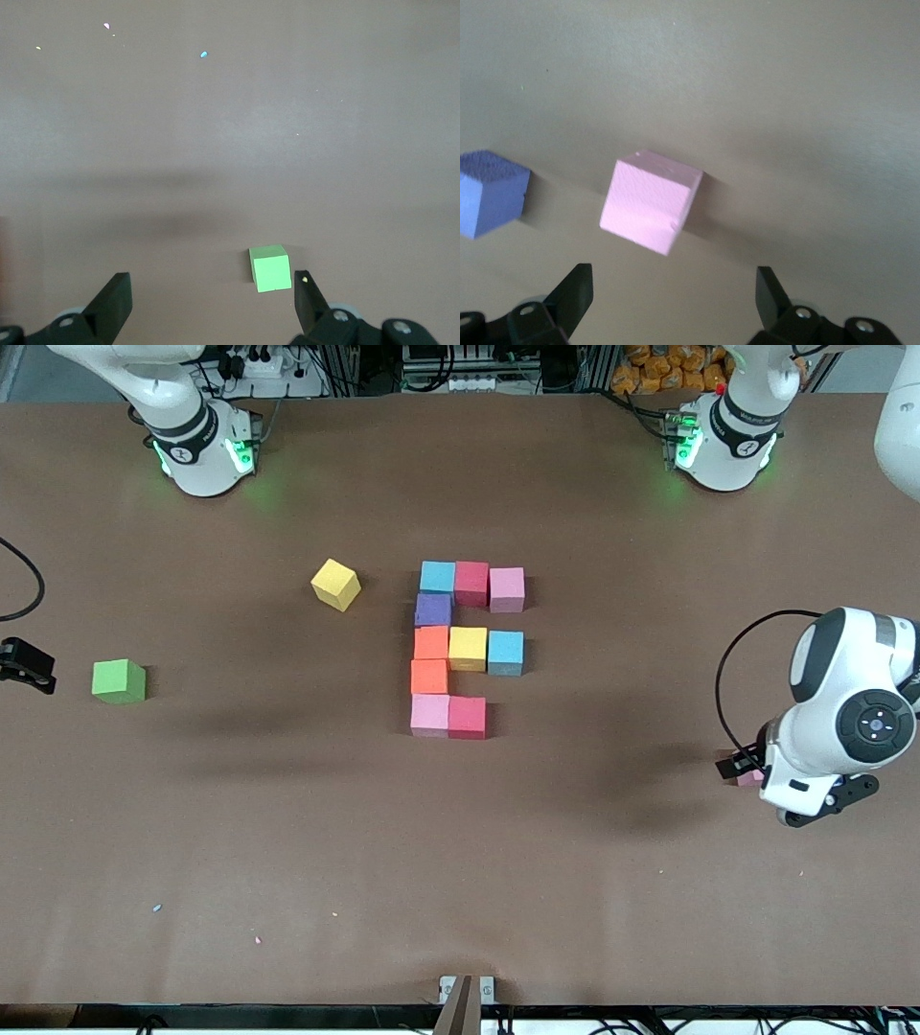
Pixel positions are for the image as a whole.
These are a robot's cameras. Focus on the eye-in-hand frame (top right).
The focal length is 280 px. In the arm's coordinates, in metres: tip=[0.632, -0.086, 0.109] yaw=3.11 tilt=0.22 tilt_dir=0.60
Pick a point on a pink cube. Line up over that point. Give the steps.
Pink cube: at (652, 210)
Going straight down, the gripper lands at: (702, 214)
Gap right in the picture ≈ -0.029 m
Gap up in the picture ≈ 0.024 m
Picture right, in the arm's axes = (cos(yaw), sin(yaw)) = (cos(3.11), sin(3.11)) = (-1.000, 0.032)
Picture up, in the arm's axes = (-sin(yaw), cos(yaw)) = (-0.032, -1.000)
Move = gap right · picture right + gap up · picture up = -0.029 · (-1.000, 0.032) + 0.024 · (-0.032, -1.000) = (0.028, -0.025) m
New position = tip + move = (0.632, -0.086) + (0.028, -0.025) = (0.660, -0.111) m
Length of the move = √(0.028² + (-0.025)²) = 0.038 m
Lined up already (within 0.02 m)? 0.038 ≥ 0.02, so no
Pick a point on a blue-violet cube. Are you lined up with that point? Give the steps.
Blue-violet cube: at (488, 192)
Going straight down, the gripper lands at: (702, 214)
Gap right in the picture ≈ -0.191 m
Gap up in the picture ≈ 0.029 m
Picture right, in the arm's axes = (cos(yaw), sin(yaw)) = (cos(3.11), sin(3.11)) = (-1.000, 0.032)
Picture up, in the arm's axes = (-sin(yaw), cos(yaw)) = (-0.032, -1.000)
Move = gap right · picture right + gap up · picture up = -0.191 · (-1.000, 0.032) + 0.029 · (-0.032, -1.000) = (0.190, -0.035) m
New position = tip + move = (0.632, -0.086) + (0.190, -0.035) = (0.822, -0.121) m
Length of the move = √(0.190² + (-0.035)²) = 0.193 m
Lined up (within 0.02 m)? 0.193 ≥ 0.02, so no
